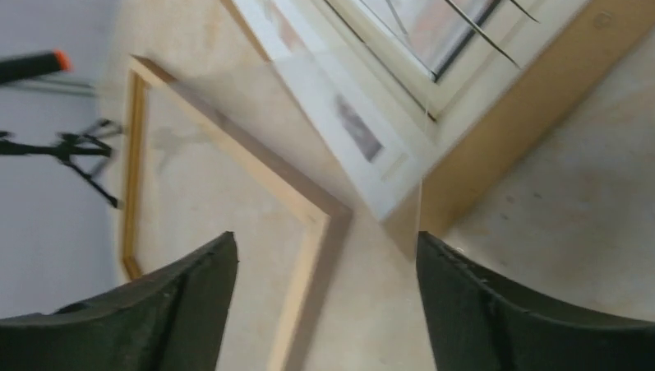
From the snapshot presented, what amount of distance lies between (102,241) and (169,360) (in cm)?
80.2

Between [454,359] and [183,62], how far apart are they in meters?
0.392

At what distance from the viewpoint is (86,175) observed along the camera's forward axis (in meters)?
0.600

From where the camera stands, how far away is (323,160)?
0.220 meters

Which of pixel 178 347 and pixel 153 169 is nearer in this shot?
pixel 178 347

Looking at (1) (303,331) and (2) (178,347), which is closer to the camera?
(2) (178,347)

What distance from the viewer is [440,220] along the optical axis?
0.157 m

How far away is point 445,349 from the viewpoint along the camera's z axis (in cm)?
10.8

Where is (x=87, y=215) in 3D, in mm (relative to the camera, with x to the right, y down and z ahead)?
(-504, 64, 752)

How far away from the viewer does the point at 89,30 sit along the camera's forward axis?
0.671 m

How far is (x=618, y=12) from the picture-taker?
0.353 feet

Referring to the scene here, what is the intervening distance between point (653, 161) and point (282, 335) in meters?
0.206

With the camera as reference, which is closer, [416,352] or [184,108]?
[416,352]

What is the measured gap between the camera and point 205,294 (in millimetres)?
108

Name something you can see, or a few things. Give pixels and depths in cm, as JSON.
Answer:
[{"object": "brown backing board", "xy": [513, 131], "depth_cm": 13.2}]

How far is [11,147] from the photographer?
52.4cm

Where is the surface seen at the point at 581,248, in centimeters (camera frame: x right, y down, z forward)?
(8.8, 2.2, 11.9)

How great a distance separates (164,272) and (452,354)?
86 mm
